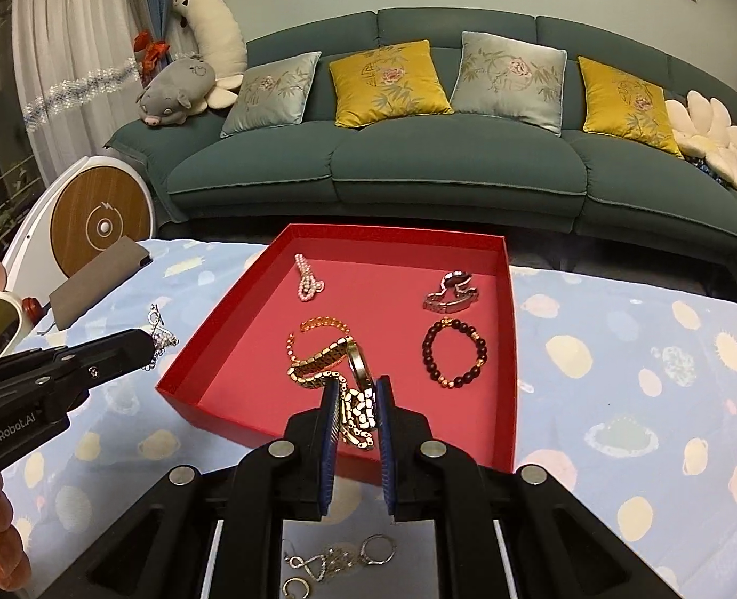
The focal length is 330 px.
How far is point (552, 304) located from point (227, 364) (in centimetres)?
31.8

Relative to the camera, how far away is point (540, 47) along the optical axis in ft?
2.686

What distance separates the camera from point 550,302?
0.972 ft

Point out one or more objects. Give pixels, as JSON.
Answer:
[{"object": "gold link watch", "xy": [351, 376]}]

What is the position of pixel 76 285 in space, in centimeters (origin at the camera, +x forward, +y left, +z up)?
(40.3, 50.8, 2.6)

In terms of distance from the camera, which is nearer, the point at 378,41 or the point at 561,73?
the point at 561,73

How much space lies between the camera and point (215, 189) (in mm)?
987

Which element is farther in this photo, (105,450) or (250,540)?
(105,450)

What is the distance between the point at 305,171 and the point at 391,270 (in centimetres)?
66.0

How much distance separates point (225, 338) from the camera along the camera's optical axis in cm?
27.7

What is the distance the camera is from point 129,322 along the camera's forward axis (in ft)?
1.102

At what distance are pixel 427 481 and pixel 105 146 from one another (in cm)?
163.1

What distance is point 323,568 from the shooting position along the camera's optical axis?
0.146 meters

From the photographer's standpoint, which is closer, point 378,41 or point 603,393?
point 603,393

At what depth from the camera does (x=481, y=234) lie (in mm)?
311

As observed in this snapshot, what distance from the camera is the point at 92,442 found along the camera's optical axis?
20.6 centimetres

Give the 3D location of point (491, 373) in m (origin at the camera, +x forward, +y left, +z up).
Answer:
(0.244, -0.098, -0.058)

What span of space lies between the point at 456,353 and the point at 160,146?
133.7 centimetres
